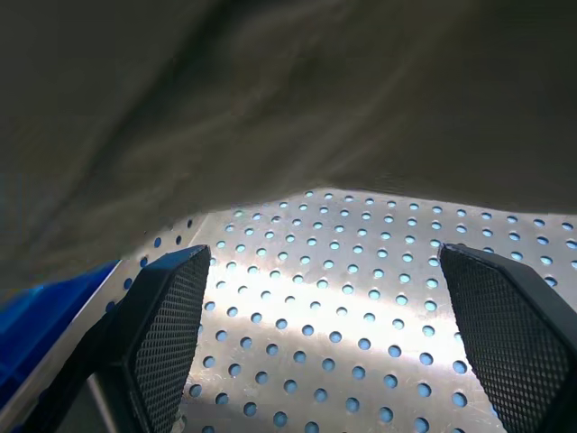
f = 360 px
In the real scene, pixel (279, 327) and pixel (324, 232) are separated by 3 inches, point to point.
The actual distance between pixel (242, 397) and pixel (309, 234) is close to 5 inches.
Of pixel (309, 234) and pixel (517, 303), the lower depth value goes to pixel (517, 303).
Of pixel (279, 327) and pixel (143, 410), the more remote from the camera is pixel (279, 327).
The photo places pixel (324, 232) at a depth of 11 inches.
